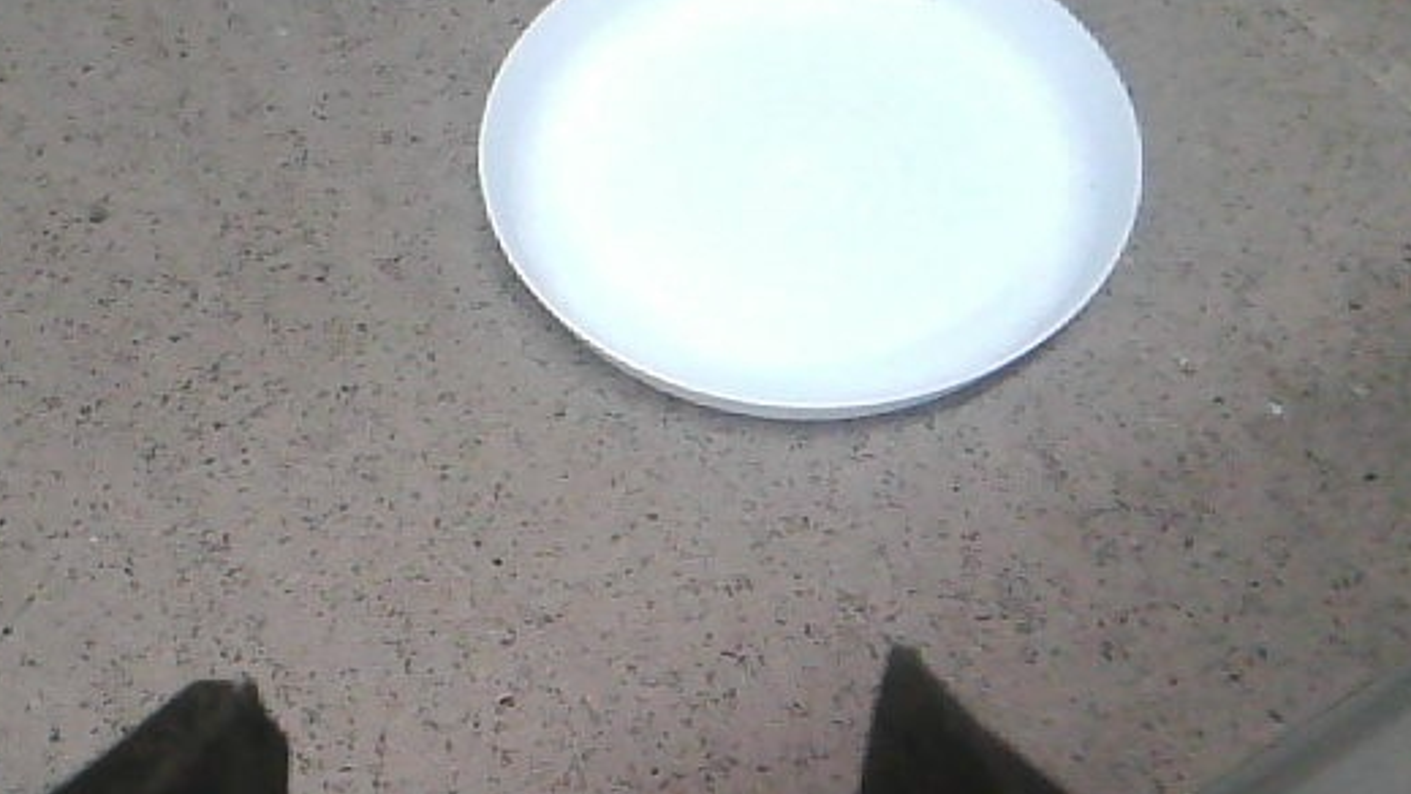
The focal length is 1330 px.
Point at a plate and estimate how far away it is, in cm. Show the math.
Position in the image: (814, 167)
Opposite edges: (479, 167), (1140, 167)
Size in the image = 1140 − 479 = 661 px
Actual size ≈ 18.2 cm
Distance = focal length × actual size / size in the image = 1330 × 18.2 / 661 = 36.6 cm
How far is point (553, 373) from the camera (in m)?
0.37
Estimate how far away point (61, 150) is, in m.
0.42
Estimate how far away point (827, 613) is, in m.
0.33
